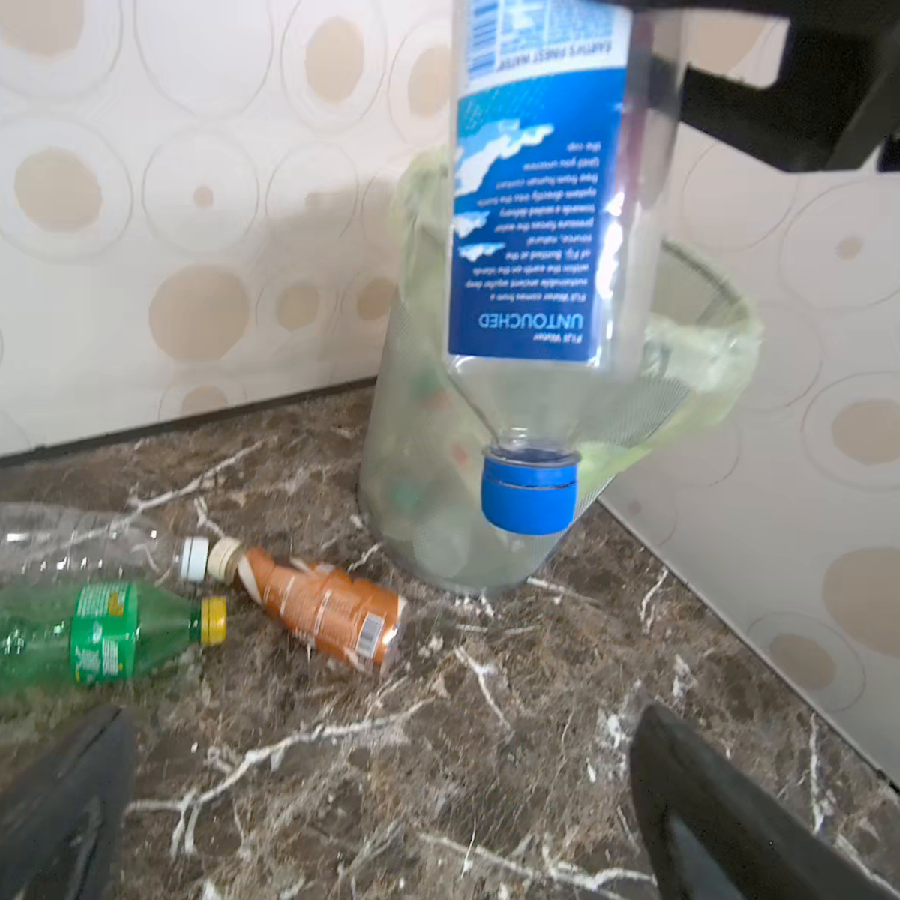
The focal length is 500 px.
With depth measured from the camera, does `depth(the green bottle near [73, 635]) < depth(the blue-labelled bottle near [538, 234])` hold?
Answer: no
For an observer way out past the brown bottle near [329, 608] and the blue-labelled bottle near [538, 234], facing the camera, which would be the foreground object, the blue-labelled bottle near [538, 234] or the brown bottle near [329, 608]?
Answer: the brown bottle
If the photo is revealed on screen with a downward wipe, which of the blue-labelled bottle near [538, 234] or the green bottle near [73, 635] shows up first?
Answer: the blue-labelled bottle
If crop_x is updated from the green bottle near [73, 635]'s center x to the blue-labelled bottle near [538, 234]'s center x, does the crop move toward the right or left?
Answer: right
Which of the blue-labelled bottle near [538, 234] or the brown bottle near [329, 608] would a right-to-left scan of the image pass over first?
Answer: the blue-labelled bottle
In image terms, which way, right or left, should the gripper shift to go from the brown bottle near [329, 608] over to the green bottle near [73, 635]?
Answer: left
